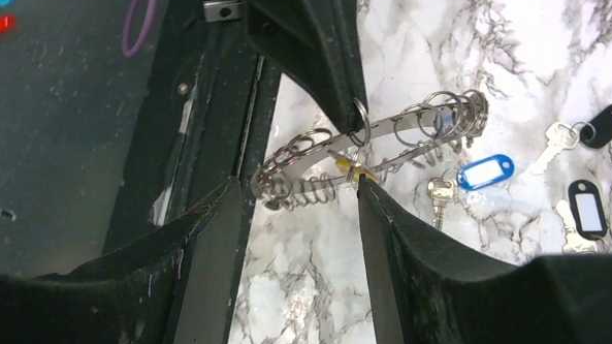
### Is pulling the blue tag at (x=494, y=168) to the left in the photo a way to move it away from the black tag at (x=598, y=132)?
yes

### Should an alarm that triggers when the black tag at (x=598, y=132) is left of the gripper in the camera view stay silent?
yes

